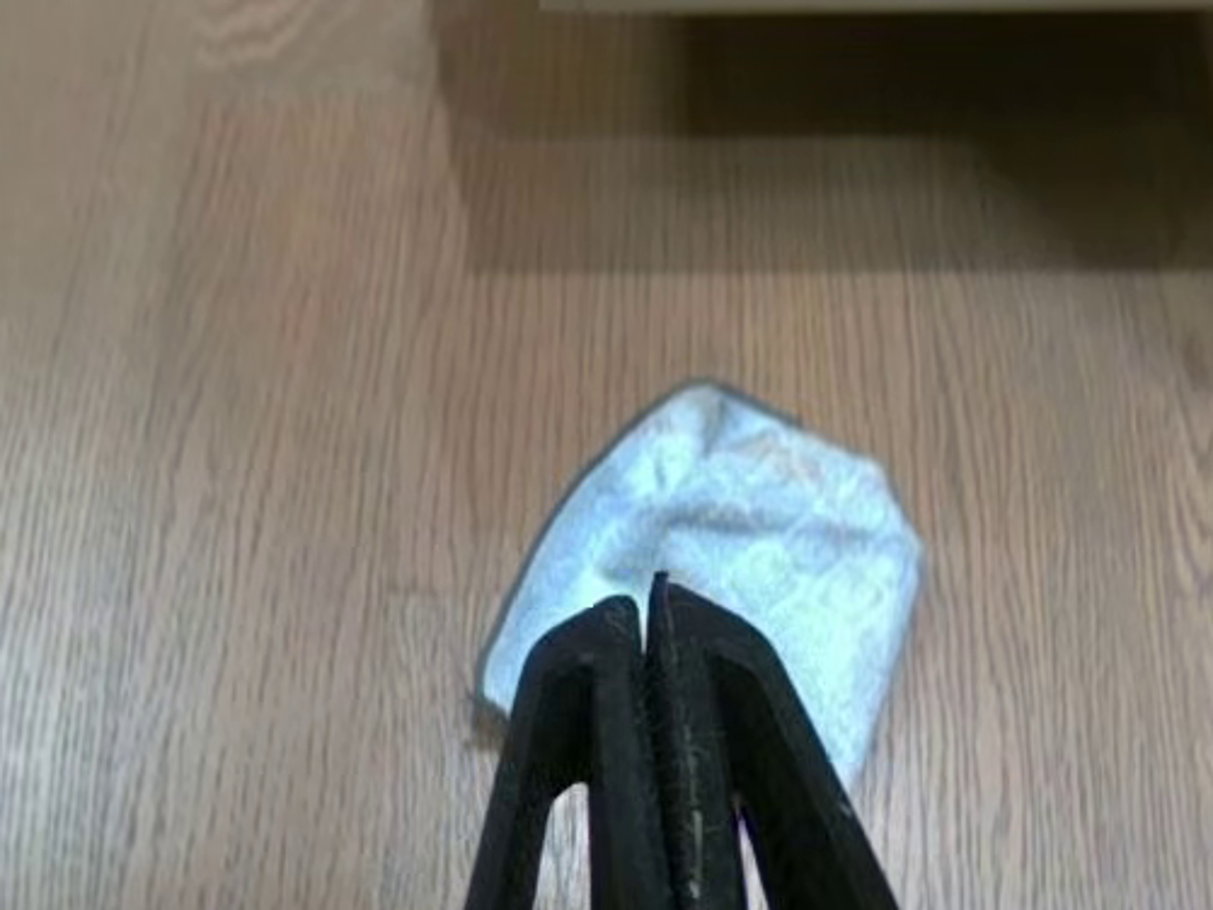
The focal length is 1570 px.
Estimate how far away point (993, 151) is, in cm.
84.6
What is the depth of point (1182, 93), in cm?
86.0
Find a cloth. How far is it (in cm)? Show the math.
Pixel: (725, 502)
Edge pixels: (547, 527), (901, 642)
Size in pixels = sqrt((901 - 547)^2 + (642 - 527)^2) = 372 px
Physical size: about 17.4 cm
Depth = focal length * physical size / size in pixels = 1570 * 17.4 / 372 = 73.4 cm
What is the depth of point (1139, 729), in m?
0.725
